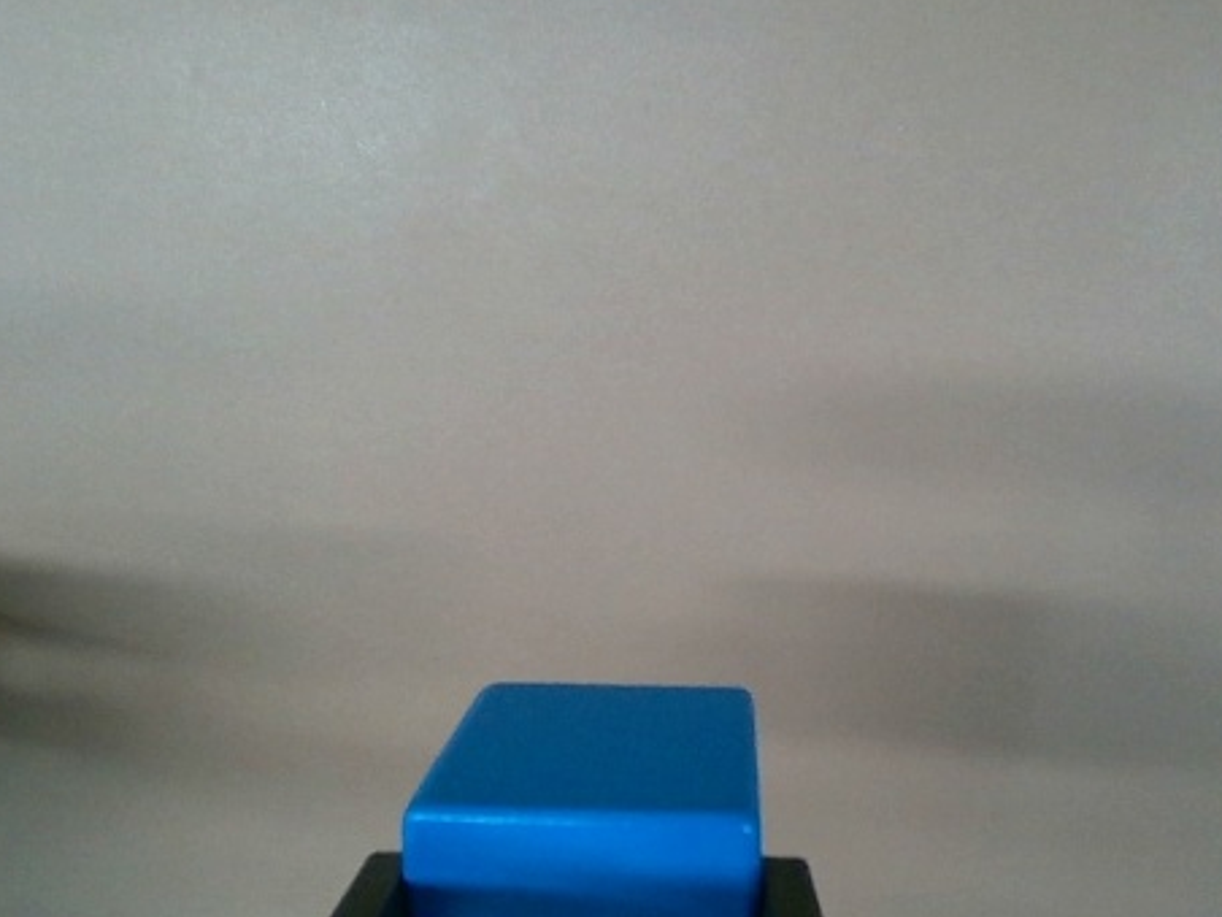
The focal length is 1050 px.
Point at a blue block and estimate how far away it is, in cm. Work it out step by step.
Pixel: (582, 826)
Endpoints: (412, 903), (755, 903)
Apparent size = 755 - 412 = 343 px
True size ≈ 4.8 cm
Depth = focal length * true size / apparent size = 1050 * 4.8 / 343 = 14.7 cm
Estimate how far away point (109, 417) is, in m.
0.369
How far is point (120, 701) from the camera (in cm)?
39.8
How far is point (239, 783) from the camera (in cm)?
40.3
